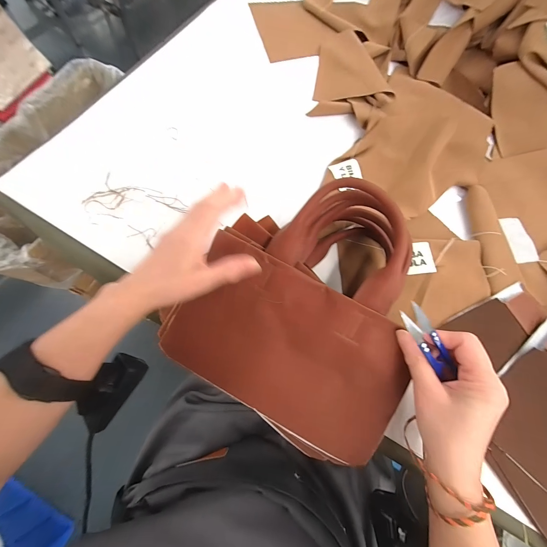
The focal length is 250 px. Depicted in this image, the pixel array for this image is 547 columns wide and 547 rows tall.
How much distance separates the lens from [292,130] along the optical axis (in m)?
0.403

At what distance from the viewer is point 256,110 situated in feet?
1.333

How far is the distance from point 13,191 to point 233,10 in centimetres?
49.5

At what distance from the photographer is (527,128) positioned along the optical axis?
369 millimetres

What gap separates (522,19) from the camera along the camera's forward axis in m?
0.343

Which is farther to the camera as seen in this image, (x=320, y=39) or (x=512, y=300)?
(x=320, y=39)

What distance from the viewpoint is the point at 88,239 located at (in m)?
0.318

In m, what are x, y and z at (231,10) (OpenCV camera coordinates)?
(-0.079, -0.499, 0.480)

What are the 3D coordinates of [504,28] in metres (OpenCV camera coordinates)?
(0.327, -0.346, 0.358)

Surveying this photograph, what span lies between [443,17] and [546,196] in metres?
0.335

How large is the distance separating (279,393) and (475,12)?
614 millimetres

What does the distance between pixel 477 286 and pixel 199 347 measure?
35.3 centimetres

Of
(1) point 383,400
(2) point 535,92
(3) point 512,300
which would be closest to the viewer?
(1) point 383,400

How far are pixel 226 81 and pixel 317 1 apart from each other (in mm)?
271

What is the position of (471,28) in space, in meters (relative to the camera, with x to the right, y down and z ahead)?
(0.305, -0.378, 0.390)

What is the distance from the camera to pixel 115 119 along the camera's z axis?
382 millimetres

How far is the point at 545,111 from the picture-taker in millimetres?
361

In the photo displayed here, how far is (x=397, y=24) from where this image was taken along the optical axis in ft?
1.475

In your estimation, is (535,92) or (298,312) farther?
(535,92)

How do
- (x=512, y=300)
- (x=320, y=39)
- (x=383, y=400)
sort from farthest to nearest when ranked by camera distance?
(x=320, y=39) → (x=512, y=300) → (x=383, y=400)

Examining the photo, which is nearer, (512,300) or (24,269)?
(512,300)

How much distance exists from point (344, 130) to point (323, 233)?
0.600ft

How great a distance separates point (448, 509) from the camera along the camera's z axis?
7.88 inches
